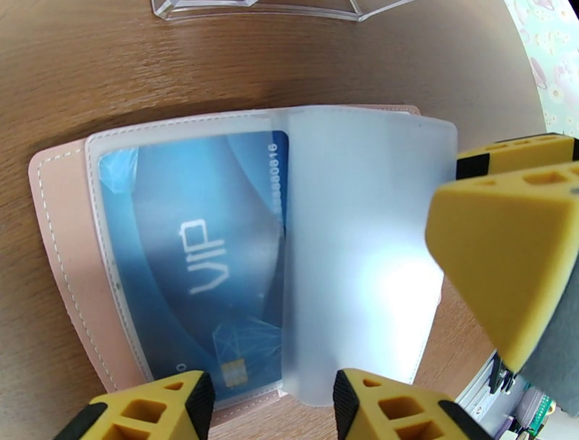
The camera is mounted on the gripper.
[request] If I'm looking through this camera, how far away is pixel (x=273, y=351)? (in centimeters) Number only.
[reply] 9.9
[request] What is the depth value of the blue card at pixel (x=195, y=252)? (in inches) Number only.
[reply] 3.2
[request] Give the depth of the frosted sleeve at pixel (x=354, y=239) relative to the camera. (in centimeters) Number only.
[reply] 8.8
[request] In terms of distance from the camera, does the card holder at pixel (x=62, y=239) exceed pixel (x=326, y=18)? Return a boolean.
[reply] False
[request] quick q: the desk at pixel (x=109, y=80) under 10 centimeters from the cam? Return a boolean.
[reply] True
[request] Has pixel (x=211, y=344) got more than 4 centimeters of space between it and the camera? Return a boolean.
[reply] True
